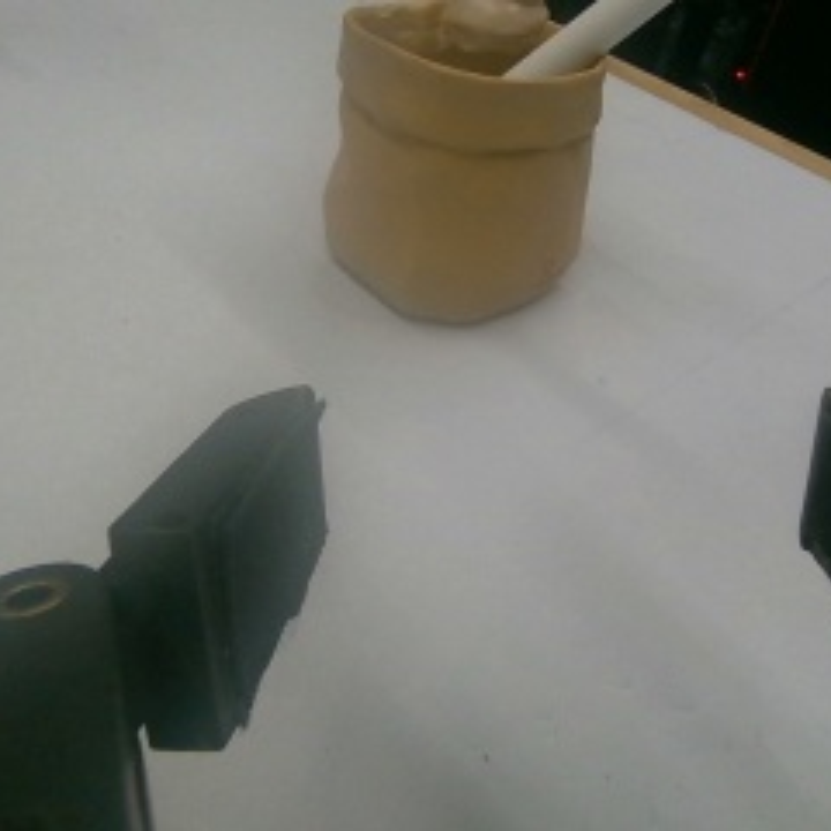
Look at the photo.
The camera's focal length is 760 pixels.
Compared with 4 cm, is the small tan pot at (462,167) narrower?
no

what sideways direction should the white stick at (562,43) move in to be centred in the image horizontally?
left

